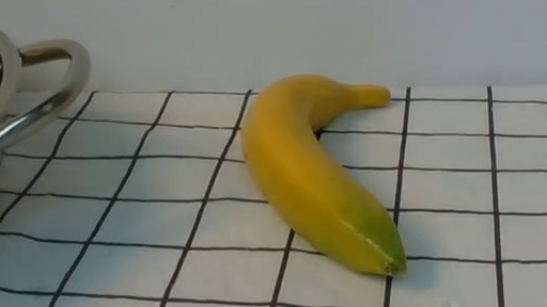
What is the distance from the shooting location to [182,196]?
49.0 cm

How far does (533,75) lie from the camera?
578mm

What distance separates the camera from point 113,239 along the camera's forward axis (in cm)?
46.1

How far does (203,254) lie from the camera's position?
17.55 inches

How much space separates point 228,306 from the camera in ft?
1.350

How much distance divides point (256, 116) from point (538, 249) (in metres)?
0.157

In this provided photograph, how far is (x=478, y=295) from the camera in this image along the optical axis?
16.01 inches

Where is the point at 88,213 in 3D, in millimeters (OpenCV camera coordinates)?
(-91, 30, 481)

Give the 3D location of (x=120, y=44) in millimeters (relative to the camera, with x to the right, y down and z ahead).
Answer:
(-92, -66, 594)

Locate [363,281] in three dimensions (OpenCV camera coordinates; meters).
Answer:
(0.040, 0.056, 0.420)

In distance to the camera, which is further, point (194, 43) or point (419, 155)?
point (194, 43)

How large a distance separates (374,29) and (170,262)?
208 millimetres

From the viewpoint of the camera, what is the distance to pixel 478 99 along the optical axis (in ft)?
1.855

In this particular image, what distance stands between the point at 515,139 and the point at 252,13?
170 mm

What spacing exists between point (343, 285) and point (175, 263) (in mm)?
78

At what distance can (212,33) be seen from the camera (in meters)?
0.584

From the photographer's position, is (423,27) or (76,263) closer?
(76,263)

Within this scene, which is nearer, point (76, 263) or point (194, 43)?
point (76, 263)

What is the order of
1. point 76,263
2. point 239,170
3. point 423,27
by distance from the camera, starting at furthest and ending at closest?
point 423,27, point 239,170, point 76,263

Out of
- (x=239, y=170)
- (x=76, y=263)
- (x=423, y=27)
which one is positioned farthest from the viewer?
(x=423, y=27)

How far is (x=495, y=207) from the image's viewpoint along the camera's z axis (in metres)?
0.466

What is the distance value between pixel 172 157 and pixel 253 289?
128 millimetres

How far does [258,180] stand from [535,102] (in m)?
0.187
